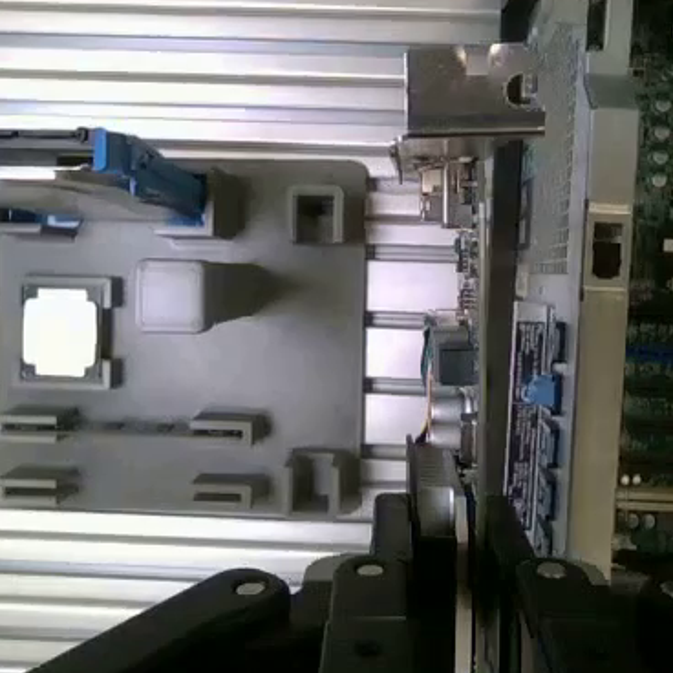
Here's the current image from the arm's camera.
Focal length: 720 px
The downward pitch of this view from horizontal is 82 degrees.
